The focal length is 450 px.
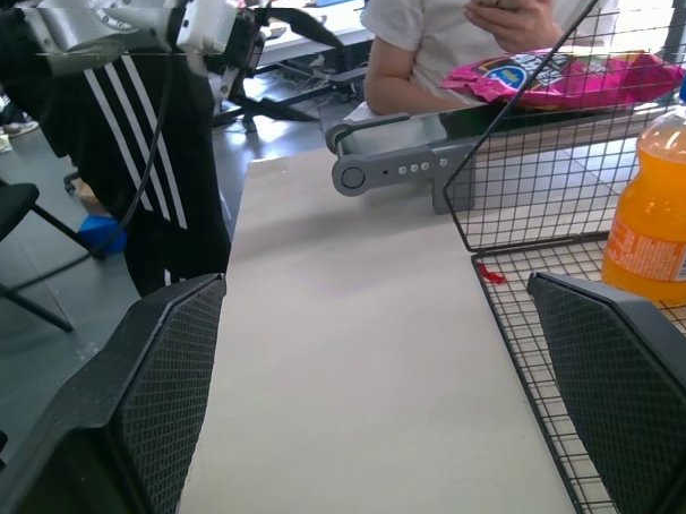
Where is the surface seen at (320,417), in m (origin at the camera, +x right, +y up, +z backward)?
(-0.014, -0.104, -0.290)

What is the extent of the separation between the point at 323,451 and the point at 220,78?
32.9cm

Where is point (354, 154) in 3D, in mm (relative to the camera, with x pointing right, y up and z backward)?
(12, 104, -457)

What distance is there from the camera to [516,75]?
47.9 cm

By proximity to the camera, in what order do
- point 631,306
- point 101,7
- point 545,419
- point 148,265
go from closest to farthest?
point 631,306, point 545,419, point 101,7, point 148,265

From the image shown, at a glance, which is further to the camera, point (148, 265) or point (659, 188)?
point (148, 265)

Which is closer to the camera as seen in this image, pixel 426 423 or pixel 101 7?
pixel 426 423

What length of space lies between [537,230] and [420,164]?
0.406 ft

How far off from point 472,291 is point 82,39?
38.3 centimetres

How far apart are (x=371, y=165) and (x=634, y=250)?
0.23 m

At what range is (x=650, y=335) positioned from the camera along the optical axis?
0.219ft

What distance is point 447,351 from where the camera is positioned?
31.9 centimetres

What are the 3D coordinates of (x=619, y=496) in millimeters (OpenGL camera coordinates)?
(44, -38, -70)

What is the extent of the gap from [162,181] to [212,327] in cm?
80.8

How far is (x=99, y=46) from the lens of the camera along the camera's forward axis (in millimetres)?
376

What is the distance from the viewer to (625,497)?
0.07 meters

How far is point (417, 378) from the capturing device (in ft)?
1.00

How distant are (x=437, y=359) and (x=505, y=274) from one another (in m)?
0.11

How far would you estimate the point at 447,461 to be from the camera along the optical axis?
25.4 cm

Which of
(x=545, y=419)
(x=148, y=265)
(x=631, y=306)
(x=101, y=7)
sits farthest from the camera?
(x=148, y=265)

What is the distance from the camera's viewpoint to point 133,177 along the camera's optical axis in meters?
0.82

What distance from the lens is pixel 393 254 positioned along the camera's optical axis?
1.386 feet
